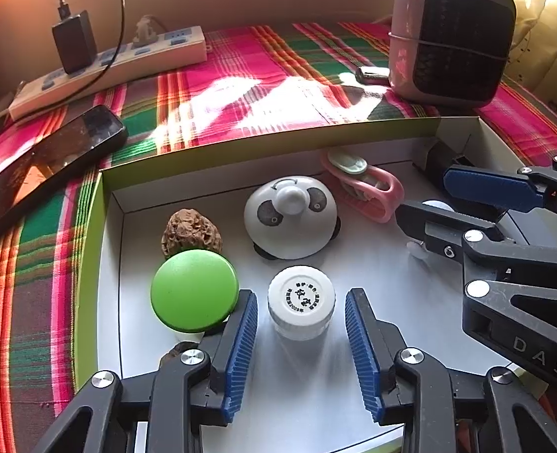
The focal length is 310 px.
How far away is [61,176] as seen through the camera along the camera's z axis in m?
0.182

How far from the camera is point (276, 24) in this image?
0.386 meters

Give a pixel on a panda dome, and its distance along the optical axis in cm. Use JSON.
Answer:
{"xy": [290, 217], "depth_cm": 14.1}

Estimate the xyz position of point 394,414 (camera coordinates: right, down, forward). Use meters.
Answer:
(0.029, 0.048, 0.064)

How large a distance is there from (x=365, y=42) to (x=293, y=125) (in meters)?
0.239

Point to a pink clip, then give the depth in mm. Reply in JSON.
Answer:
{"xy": [369, 184], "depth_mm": 149}

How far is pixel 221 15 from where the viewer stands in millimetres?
385

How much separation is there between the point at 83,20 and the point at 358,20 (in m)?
0.422

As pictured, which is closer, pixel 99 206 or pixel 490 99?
pixel 99 206

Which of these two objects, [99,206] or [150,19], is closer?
[99,206]

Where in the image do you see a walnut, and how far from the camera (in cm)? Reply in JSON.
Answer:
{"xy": [190, 232], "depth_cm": 12.4}

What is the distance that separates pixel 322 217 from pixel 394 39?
7.15 inches

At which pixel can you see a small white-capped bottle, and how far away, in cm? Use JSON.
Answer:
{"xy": [301, 297], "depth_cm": 11.7}

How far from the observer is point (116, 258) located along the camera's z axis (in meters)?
0.143

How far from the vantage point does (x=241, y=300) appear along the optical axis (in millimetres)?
112

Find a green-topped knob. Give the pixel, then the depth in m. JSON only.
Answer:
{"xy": [194, 290], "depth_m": 0.105}

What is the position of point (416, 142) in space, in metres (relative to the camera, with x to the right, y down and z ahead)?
(0.088, -0.053, 0.177)

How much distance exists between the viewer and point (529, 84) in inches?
18.17

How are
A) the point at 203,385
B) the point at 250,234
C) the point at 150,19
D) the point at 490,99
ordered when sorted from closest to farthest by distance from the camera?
1. the point at 203,385
2. the point at 250,234
3. the point at 490,99
4. the point at 150,19

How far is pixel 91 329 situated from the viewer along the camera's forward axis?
0.327 ft

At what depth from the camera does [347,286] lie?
5.47 inches

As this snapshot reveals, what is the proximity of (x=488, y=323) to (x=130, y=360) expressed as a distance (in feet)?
0.453
